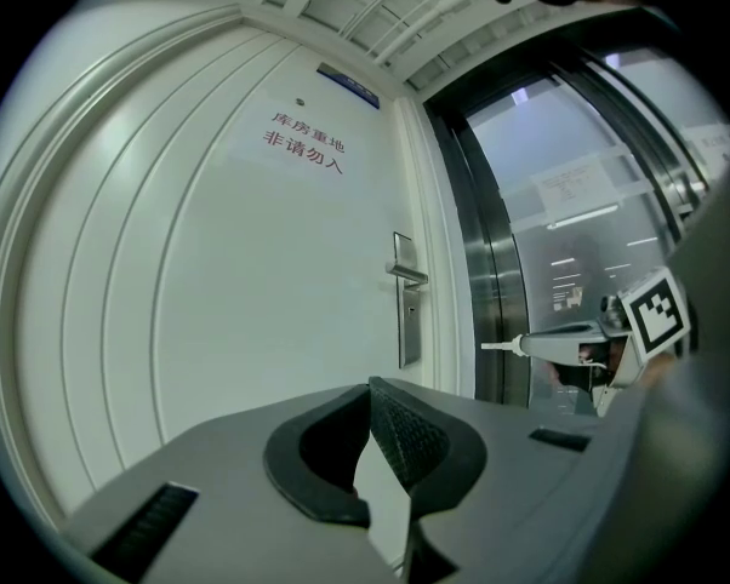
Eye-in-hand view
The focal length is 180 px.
The z-distance from the camera to the point at (412,388) is 9.5 cm.
The actual distance between the point at (440,178) and the point at (412,388) is close to 85.9 cm.
The picture puts the point at (496,299) at a depth of 64.9 cm.
In this image, the depth of the point at (226,177) is roughly 22.6 cm.
The estimated depth of the point at (405,152) from the camera is 57.9 cm.
Relative to the camera, the point at (281,278) sits at a depth of 26.9 cm.
The point at (440,178) is at a depth of 68.4 cm.
The distance between the lens and the point at (266,250) is 25.9 cm.
